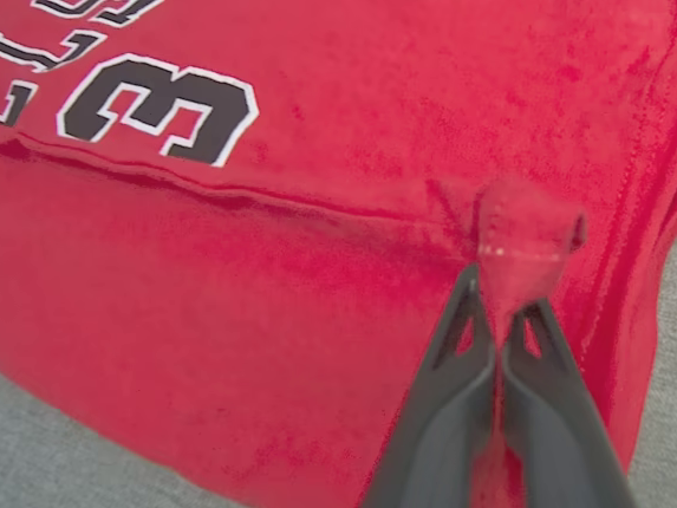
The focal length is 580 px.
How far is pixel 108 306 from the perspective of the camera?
0.632 feet

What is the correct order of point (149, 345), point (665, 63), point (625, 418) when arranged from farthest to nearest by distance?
point (149, 345)
point (665, 63)
point (625, 418)

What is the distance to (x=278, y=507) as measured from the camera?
0.154 metres

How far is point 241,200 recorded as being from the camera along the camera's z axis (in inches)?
7.20

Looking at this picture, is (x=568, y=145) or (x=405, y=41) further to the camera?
(x=405, y=41)

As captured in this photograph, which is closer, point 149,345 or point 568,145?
point 568,145

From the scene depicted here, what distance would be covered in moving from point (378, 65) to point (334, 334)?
0.312 feet

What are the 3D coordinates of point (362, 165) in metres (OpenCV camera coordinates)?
(0.007, -0.027, 0.180)

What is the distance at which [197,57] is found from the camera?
232 mm

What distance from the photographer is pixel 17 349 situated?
0.675 ft

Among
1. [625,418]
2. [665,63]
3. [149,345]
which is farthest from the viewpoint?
[149,345]

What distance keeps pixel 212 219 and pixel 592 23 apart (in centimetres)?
13.4

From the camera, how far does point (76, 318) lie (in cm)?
19.6

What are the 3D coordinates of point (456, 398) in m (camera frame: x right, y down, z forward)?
(0.015, 0.018, 0.073)

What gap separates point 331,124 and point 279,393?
0.086 metres

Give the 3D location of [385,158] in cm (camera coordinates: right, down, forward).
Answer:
(1.4, -2.9, 17.9)

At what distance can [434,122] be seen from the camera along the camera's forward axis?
179mm

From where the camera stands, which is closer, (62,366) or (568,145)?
(568,145)

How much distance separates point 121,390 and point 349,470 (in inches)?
2.95

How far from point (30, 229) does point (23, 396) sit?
0.053m

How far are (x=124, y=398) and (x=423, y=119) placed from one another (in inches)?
4.66

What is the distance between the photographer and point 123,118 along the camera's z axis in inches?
9.11

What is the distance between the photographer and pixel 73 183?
21.6cm
